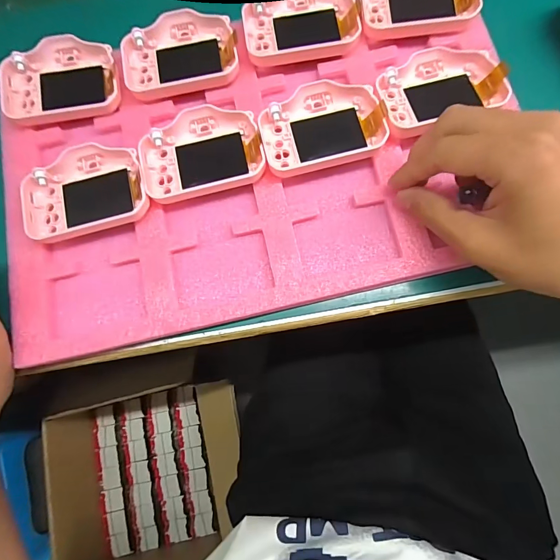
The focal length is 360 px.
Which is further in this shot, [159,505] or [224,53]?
[159,505]

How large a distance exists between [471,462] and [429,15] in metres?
0.414

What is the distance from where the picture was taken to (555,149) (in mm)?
162

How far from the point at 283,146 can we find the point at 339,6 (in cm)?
12.2

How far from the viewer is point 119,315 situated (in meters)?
0.249

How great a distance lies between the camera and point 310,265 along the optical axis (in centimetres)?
24.9

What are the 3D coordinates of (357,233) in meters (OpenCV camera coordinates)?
(0.053, -0.032, 0.253)

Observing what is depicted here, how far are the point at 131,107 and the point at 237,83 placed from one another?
0.269ft

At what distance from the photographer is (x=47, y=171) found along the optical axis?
0.840 feet

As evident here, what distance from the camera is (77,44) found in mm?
280

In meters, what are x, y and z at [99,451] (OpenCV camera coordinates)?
(-0.454, 0.431, 0.911)

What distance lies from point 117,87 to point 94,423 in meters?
0.889

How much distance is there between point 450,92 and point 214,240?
203mm

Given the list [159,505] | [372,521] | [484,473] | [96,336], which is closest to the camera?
[96,336]

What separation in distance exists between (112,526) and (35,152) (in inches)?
36.89

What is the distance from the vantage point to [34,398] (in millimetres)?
914

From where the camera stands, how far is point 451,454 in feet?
1.229

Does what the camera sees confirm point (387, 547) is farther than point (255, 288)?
Yes

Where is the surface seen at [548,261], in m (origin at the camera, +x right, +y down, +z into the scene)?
(0.133, -0.009, 0.179)

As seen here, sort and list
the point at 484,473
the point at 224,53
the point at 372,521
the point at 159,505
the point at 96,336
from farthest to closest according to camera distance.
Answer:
1. the point at 159,505
2. the point at 484,473
3. the point at 372,521
4. the point at 224,53
5. the point at 96,336

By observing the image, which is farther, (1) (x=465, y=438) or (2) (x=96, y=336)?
(1) (x=465, y=438)

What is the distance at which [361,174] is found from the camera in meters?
0.262

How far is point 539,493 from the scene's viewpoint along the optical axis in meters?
0.388
